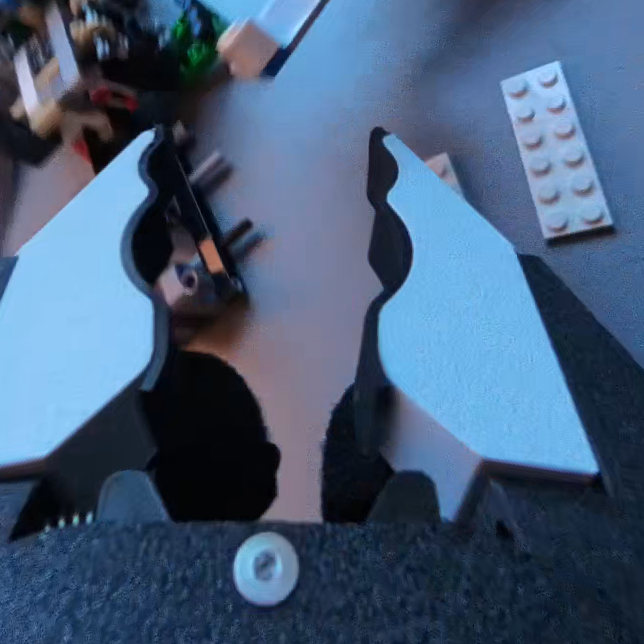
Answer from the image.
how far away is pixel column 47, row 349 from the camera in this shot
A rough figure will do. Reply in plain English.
It's roughly 0.08 m from the lens.
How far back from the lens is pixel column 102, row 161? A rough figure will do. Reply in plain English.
Its depth is about 0.21 m.
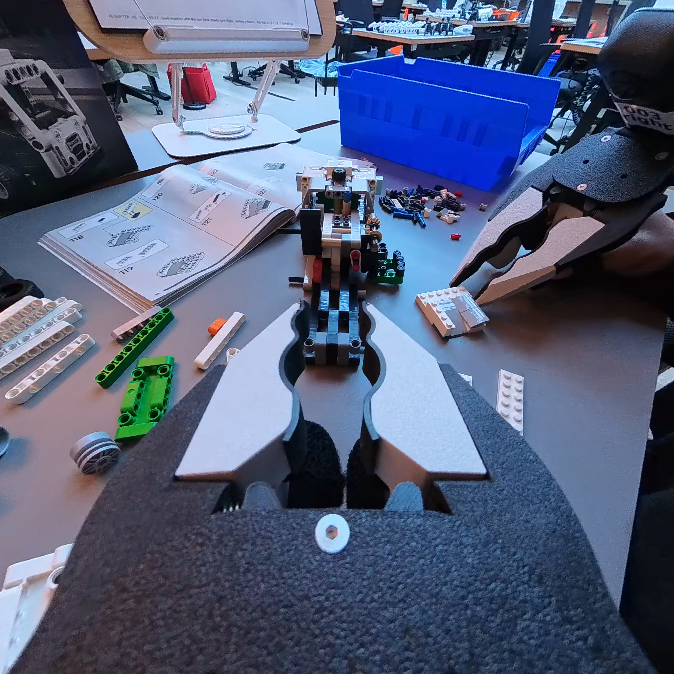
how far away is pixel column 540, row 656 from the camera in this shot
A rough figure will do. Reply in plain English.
It's roughly 0.04 m from the lens.
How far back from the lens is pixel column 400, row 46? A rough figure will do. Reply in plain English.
Its depth is about 2.73 m.
